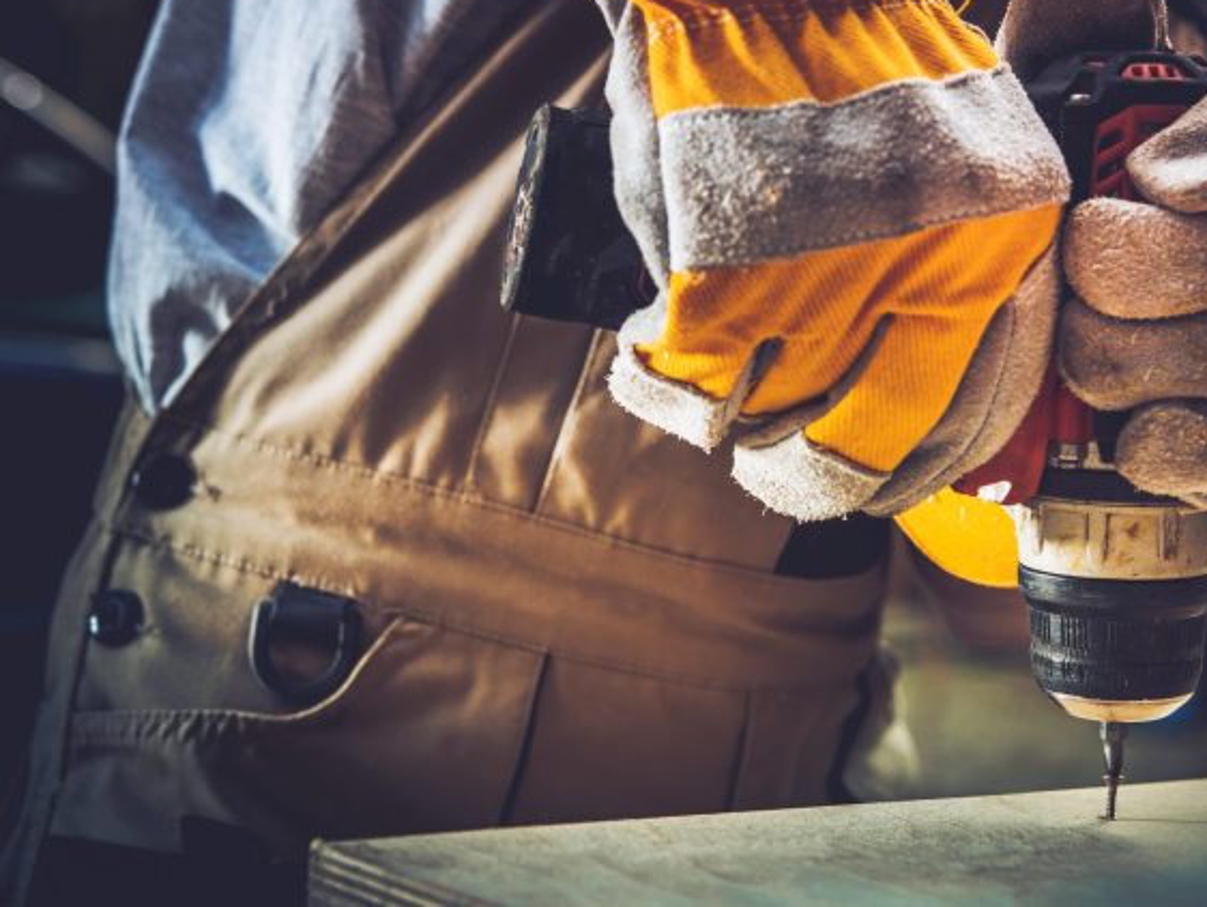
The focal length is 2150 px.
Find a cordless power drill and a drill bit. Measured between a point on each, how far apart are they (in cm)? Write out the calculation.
Cordless power drill: pixel (1051, 465), depth: about 55.9 cm
Drill bit: pixel (1113, 764), depth: about 59.5 cm
Gap across the image: about 8.7 cm
Depth gap = 59.5 - 55.9 = 3.6 cm
Straight-line distance = sqrt(gap across the image^2 + depth gap^2) = sqrt(8.7^2 + 3.6^2) = 9.4 cm
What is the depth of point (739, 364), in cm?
50.9
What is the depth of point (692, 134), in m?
0.489
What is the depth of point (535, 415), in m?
0.644
